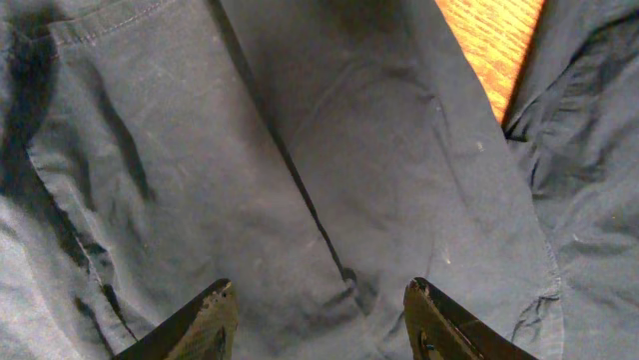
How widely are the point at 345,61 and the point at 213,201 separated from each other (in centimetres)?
11.9

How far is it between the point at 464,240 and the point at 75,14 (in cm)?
26.5

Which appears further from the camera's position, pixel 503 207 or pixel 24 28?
pixel 503 207

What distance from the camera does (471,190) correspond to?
211mm

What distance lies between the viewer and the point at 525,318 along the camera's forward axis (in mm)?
243

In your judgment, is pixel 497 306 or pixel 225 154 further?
pixel 497 306

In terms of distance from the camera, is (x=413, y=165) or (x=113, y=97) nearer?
(x=113, y=97)

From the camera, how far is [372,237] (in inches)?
8.83

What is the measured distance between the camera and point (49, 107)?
16.7 cm

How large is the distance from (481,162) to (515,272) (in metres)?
0.09

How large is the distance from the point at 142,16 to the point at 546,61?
0.26 m

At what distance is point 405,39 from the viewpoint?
0.21 meters

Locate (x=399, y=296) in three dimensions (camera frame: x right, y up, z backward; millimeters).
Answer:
(56, -83, -231)

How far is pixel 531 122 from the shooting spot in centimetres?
22.7

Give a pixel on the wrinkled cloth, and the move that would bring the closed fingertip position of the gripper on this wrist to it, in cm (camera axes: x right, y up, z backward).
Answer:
[301, 150], offset (-1.2, 5.3, -11.0)

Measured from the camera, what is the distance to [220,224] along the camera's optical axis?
0.654 ft

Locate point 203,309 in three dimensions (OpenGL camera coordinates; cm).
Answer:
(-2.7, -2.9, -7.3)

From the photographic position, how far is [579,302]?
0.24 m
